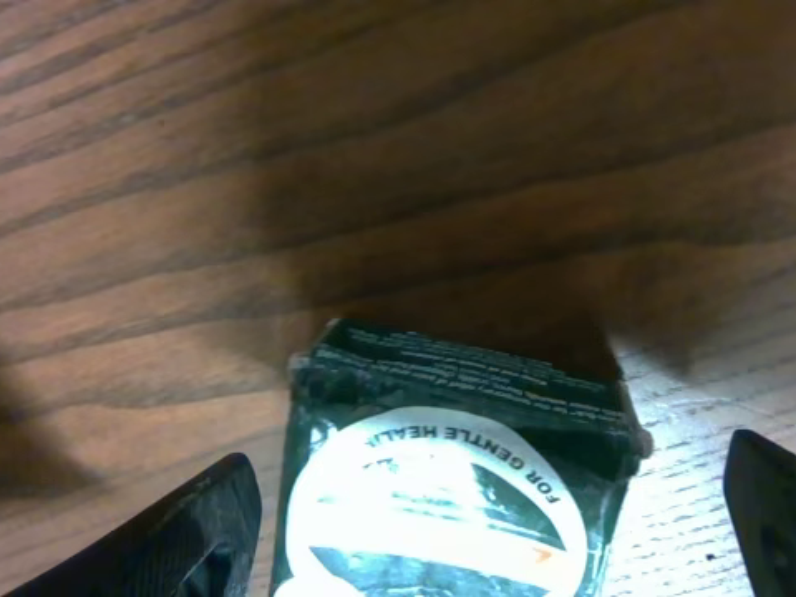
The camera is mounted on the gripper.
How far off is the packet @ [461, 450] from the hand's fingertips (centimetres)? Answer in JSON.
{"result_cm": 1.1}

